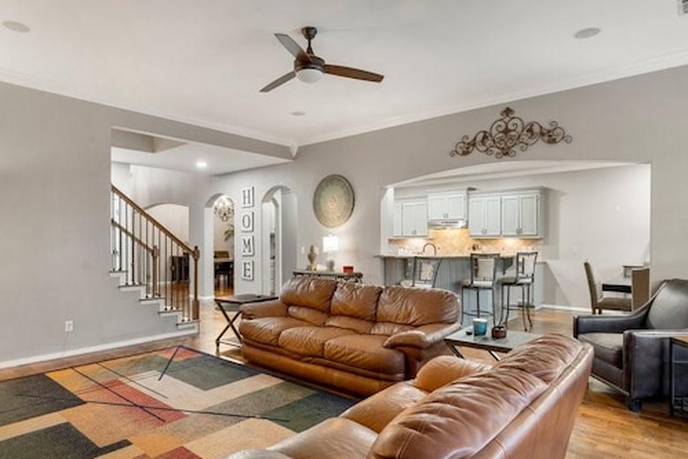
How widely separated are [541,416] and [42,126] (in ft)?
17.2

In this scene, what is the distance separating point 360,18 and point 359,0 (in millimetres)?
252

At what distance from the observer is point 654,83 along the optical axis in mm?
4299

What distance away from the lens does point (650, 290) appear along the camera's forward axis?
4339 millimetres

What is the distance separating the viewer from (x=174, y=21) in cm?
335

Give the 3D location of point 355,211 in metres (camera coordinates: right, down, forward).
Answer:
(0.16, -0.27, 6.59)

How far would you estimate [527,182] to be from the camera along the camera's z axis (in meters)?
8.85

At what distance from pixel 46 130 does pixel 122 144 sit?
188 cm

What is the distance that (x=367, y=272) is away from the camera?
649cm

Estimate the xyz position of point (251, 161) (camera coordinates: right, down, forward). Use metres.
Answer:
(-1.62, -1.17, 7.51)

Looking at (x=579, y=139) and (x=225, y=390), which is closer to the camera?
(x=225, y=390)

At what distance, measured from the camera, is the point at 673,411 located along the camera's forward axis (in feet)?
10.8

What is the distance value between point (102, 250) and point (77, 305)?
67 cm

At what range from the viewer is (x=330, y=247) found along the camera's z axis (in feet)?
22.1

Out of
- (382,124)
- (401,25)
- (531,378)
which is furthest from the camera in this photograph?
(382,124)

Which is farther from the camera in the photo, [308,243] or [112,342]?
[308,243]

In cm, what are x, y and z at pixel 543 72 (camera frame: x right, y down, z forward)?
(203, -160, 455)

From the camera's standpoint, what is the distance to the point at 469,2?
10.4ft

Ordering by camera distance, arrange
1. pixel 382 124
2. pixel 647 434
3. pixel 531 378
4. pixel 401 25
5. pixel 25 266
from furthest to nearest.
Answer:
1. pixel 382 124
2. pixel 25 266
3. pixel 401 25
4. pixel 647 434
5. pixel 531 378

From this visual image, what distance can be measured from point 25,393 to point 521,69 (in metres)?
5.43

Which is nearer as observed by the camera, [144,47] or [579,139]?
[144,47]

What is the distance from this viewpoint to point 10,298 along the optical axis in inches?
168

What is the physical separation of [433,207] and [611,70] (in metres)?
5.27
